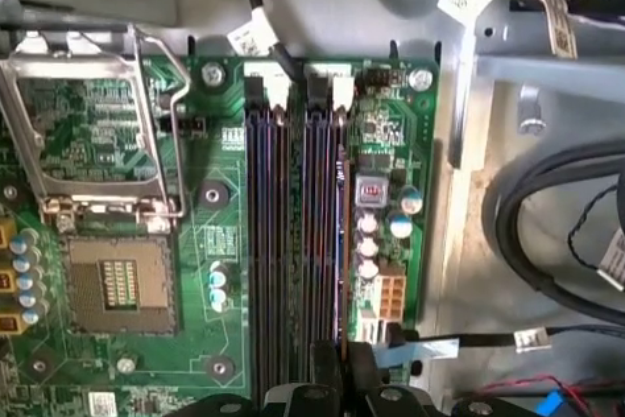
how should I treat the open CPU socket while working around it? Keep fingers and tools off its contacts, since they bend or get dirty easily.
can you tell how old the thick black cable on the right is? No, the photo doesn't show how old that cable is.
What does the processor socket at pixel column 120, row 277 measure across in inches? 1.6 inches.
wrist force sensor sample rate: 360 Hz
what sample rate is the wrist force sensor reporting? It's reporting 360 Hz.
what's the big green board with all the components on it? It's a computer motherboard.
